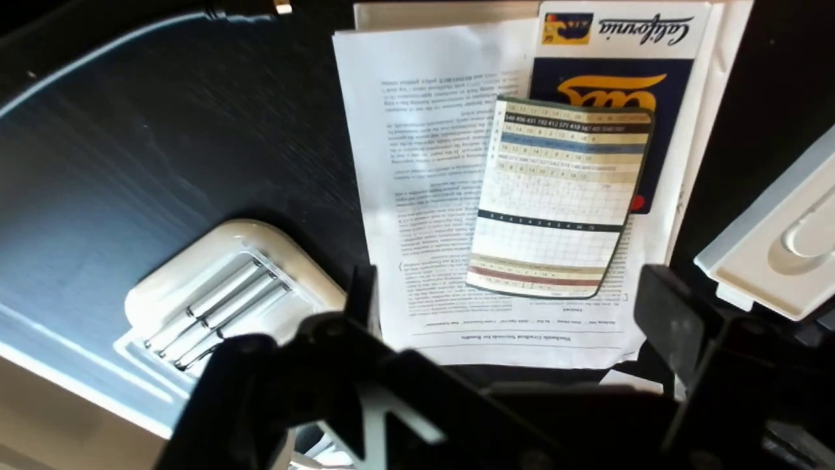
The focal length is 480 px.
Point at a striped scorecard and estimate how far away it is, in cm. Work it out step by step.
Location: (554, 196)
Edges: (482, 185), (628, 211)
Apparent size = sqrt((628 - 482)**2 + (211 - 185)**2) = 148 px
Actual size ~ 9.9 cm
Distance from the camera = focal length * actual size / apparent size = 480 * 9.9 / 148 = 32.1 cm
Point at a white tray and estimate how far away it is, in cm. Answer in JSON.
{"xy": [783, 262], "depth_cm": 33.2}
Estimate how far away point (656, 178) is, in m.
0.314
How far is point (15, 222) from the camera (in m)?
0.371
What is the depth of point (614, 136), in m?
0.294
